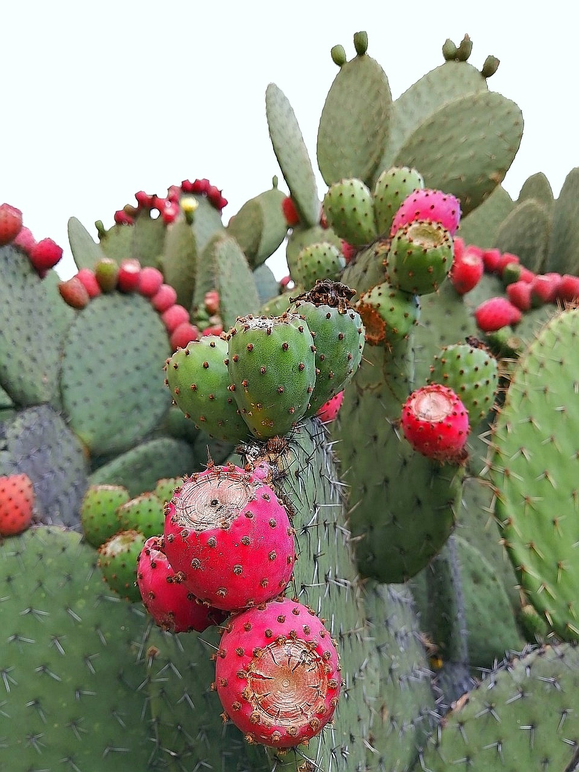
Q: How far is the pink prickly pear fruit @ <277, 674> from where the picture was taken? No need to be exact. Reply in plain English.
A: In this image, the depth of the pink prickly pear fruit @ <277, 674> is roughly 0.34 m.
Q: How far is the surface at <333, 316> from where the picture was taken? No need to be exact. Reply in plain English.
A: In this image, the depth of the surface at <333, 316> is roughly 0.42 m.
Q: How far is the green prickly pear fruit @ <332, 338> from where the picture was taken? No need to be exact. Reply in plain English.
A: In this image, the depth of the green prickly pear fruit @ <332, 338> is roughly 0.42 m.
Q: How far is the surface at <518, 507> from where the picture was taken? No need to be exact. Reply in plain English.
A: In this image, the depth of the surface at <518, 507> is roughly 0.52 m.
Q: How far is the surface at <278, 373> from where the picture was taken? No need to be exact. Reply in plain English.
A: In this image, the depth of the surface at <278, 373> is roughly 0.39 m.
